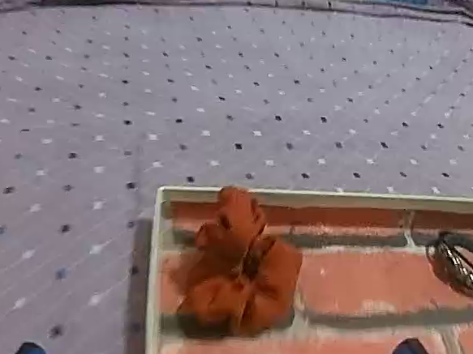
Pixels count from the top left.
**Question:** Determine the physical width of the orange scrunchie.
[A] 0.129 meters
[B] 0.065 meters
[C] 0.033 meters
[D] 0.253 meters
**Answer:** B

